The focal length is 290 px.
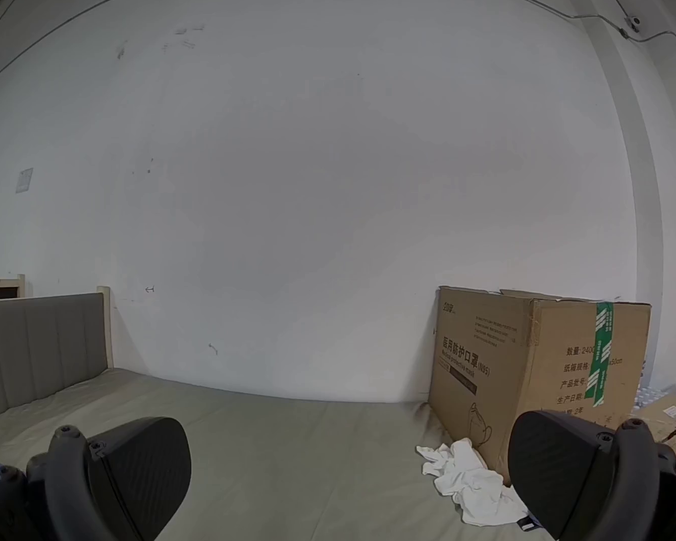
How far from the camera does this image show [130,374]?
105.0 cm

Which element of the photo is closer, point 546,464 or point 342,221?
point 546,464

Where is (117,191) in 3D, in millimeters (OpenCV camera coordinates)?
(-1103, -392, 1129)

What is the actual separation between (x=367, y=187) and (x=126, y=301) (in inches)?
47.86

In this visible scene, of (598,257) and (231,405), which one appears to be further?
(598,257)

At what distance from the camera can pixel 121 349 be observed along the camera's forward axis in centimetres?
111.5

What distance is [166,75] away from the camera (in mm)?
1139

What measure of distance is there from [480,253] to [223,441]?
1182 millimetres

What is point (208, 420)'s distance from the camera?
0.815 metres

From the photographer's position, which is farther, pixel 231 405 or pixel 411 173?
pixel 411 173

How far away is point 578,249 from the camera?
1114 mm

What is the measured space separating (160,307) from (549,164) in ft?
6.465

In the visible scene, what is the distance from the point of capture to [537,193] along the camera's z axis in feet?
3.671

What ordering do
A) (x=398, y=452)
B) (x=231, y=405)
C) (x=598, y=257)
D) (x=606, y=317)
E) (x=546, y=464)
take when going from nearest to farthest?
(x=546, y=464) < (x=606, y=317) < (x=398, y=452) < (x=231, y=405) < (x=598, y=257)

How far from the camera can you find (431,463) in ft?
2.087

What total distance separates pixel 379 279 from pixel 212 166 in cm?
86.3

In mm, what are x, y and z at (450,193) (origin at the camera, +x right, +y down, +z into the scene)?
(473, -329, 1126)

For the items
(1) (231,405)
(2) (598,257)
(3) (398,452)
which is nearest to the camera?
(3) (398,452)

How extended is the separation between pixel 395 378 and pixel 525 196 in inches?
39.98

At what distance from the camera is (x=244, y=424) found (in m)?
0.835

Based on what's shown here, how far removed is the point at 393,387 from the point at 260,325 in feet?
1.975

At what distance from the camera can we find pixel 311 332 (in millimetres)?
1122

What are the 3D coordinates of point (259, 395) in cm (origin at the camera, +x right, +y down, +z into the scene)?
(-32.8, 50.9, 108.3)
